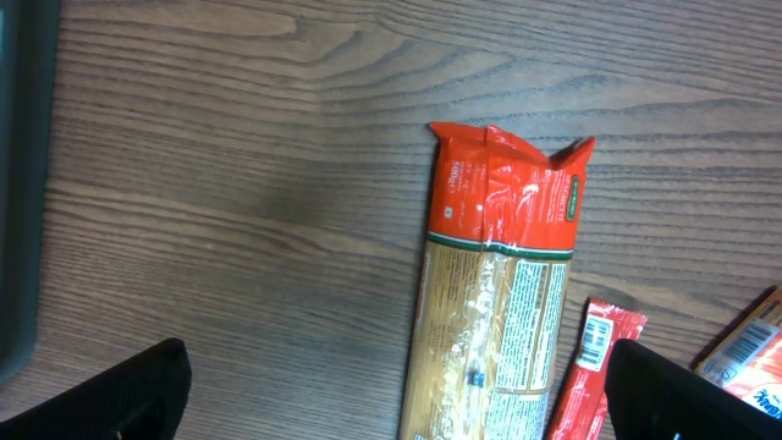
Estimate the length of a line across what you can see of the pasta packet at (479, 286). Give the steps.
Real span: about 8.1 cm
Edge pixels: (420, 280), (565, 295)
Apparent span = sqrt((565 - 420)^2 + (295 - 280)^2) = 146 px
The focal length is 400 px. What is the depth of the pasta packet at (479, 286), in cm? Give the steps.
Depth = focal length * real span / apparent span = 400 * 8.1 / 146 = 22.2 cm
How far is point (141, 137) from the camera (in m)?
0.245
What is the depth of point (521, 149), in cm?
22.6
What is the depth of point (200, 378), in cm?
26.3
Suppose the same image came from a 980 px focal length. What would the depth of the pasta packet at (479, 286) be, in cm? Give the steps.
Depth = focal length * real span / apparent span = 980 * 8.1 / 146 = 54.4 cm
